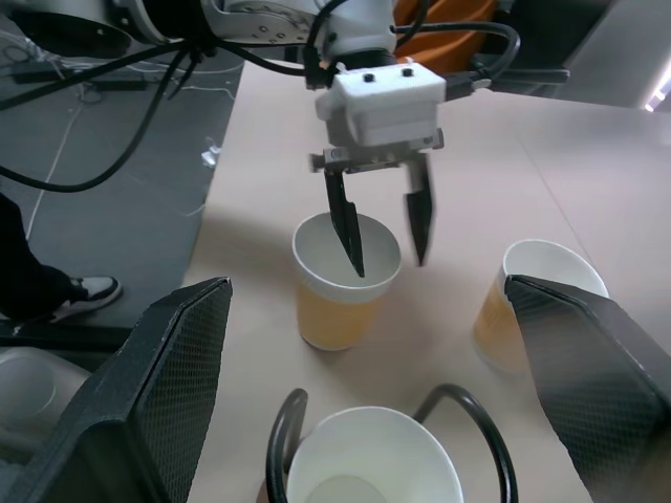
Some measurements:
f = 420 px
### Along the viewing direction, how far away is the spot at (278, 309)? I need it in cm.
Maybe 33.6 cm.

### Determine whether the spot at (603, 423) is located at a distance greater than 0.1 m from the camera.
No.

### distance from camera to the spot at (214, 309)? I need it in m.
About 0.090 m.

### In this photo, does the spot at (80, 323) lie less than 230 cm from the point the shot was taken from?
Yes.

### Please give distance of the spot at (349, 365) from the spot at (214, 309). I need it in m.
0.236 m

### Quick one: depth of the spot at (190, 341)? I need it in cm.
The spot at (190, 341) sits about 7.5 cm away.

